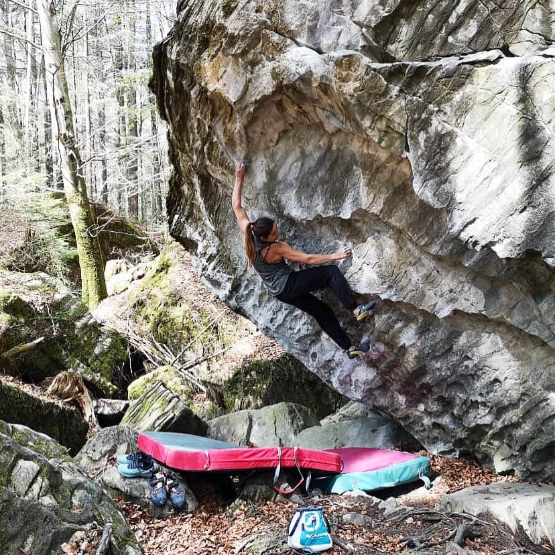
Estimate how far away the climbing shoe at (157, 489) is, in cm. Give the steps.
Edges: (156, 473), (159, 506)
Physical size across the view ≈ 39.2 cm
Size in pixels = √((159 − 156)² + (506 − 473)²) = 33 px
Focal length ≈ 490 px
Depth = focal length × physical size ÷ size in pixels = 490 × 39.2 ÷ 33 = 582.1 cm
